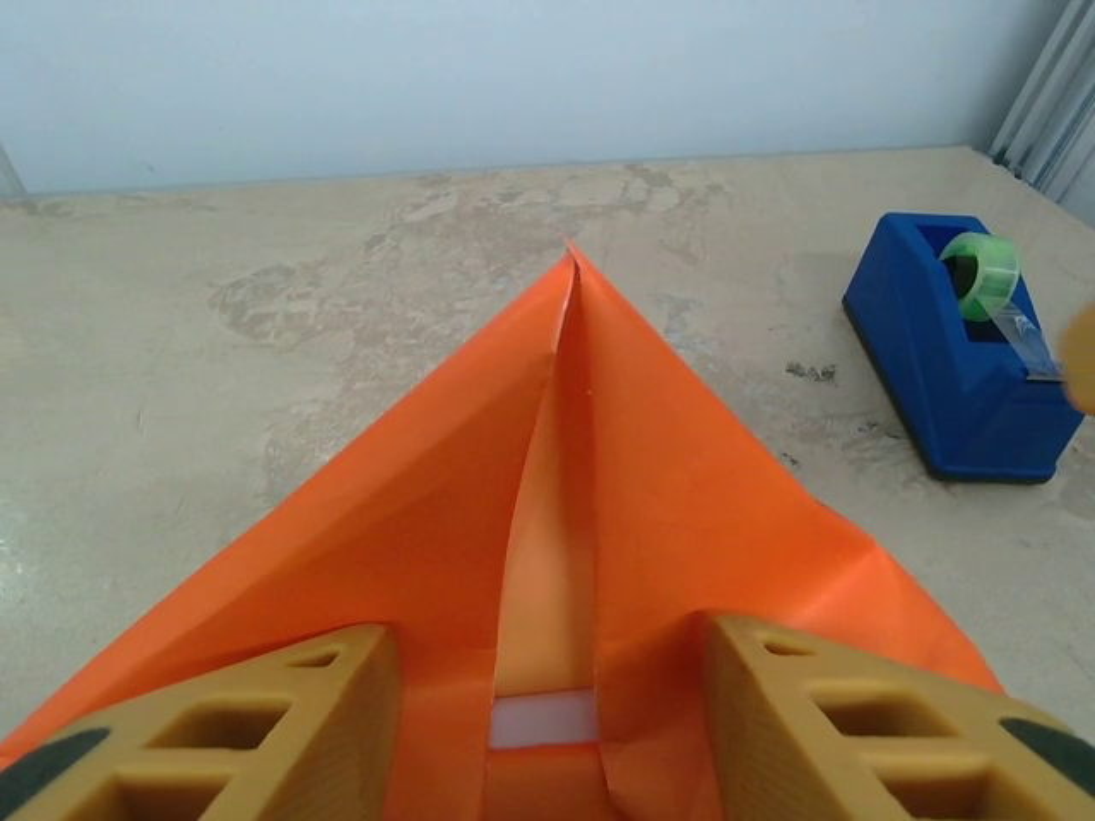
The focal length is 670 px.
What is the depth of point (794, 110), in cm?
63.8
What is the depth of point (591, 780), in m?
0.100
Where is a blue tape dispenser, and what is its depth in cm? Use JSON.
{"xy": [962, 351], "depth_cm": 32.3}
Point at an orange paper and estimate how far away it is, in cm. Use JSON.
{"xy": [685, 496], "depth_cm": 8.8}
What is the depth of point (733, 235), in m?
0.489
